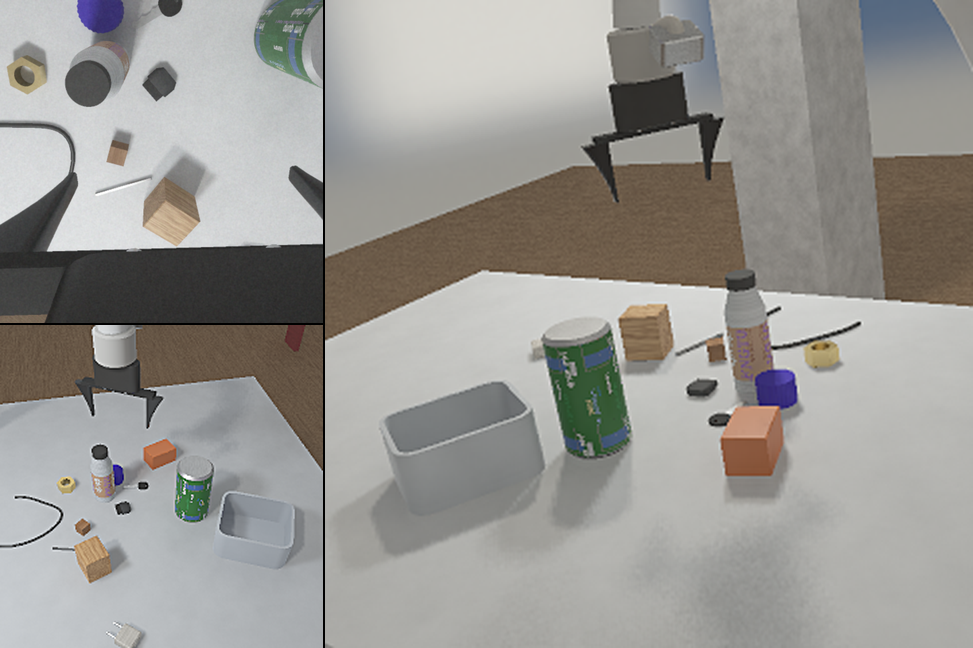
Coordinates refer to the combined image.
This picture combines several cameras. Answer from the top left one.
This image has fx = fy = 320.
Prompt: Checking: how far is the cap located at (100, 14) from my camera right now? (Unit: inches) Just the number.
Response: 11

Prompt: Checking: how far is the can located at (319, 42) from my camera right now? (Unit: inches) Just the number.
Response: 8

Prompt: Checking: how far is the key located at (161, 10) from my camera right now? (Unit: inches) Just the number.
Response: 12

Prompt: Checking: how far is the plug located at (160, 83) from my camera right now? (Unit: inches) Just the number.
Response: 13

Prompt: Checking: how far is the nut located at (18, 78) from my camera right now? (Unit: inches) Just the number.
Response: 13

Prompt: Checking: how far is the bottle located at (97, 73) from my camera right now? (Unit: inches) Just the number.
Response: 8

